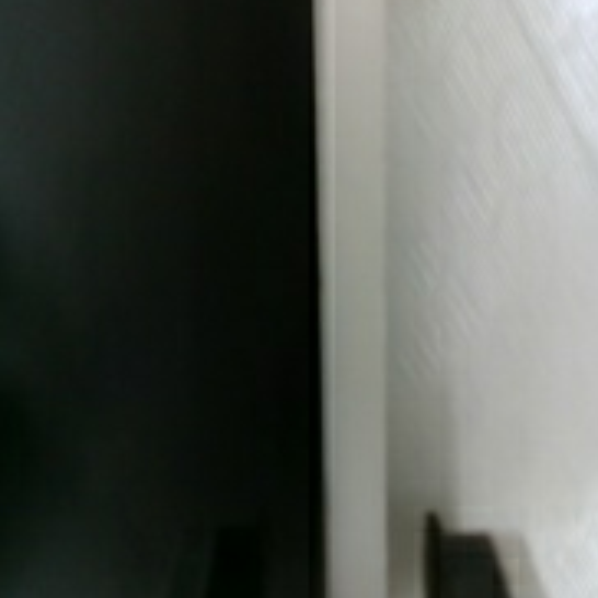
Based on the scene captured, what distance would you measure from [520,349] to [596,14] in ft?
0.106

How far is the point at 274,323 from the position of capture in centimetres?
8.7

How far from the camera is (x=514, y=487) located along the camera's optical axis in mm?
87

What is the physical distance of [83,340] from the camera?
0.087 metres

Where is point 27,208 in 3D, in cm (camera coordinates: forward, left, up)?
(8.4, 4.3, 0.8)

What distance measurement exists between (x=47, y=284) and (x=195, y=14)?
34 mm

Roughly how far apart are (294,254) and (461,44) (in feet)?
0.106

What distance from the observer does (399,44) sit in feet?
0.264

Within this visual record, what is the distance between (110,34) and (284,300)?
0.115 ft

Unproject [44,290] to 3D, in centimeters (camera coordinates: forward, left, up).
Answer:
(8.6, 4.1, 0.1)

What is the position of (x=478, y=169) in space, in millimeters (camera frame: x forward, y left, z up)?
(84, -29, 12)

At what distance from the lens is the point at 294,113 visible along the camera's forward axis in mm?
81

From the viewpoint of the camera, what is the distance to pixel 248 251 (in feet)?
0.279

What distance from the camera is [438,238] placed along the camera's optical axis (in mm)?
85

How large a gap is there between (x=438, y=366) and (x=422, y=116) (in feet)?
0.076

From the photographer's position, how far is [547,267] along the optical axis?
0.086 meters

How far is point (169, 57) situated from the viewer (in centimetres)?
7.9
